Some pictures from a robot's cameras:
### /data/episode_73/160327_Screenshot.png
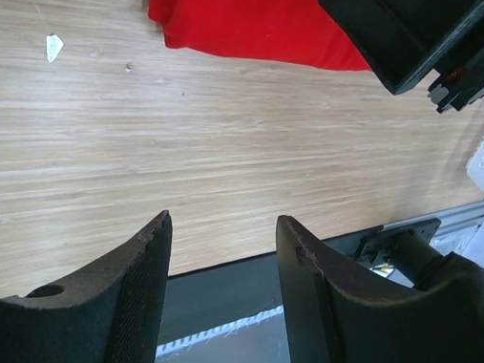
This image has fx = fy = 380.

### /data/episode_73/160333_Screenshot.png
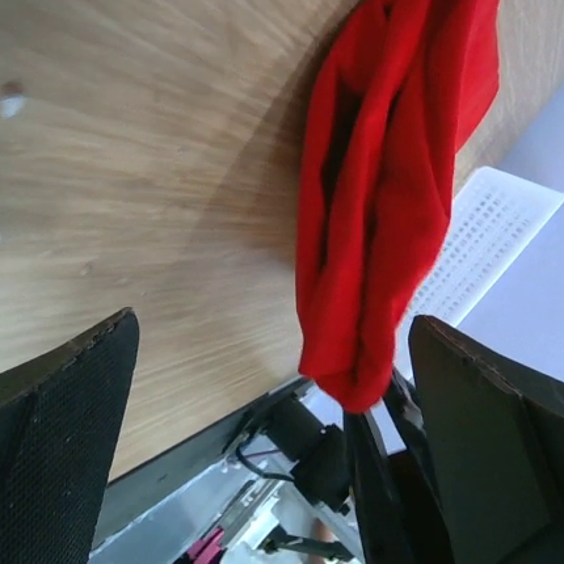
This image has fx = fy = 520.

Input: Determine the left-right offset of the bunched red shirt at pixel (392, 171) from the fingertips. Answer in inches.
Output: Right 1.8 in
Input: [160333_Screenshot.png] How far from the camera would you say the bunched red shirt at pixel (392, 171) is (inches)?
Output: 8.1 in
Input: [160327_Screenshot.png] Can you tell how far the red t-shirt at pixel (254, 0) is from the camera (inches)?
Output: 8.9 in
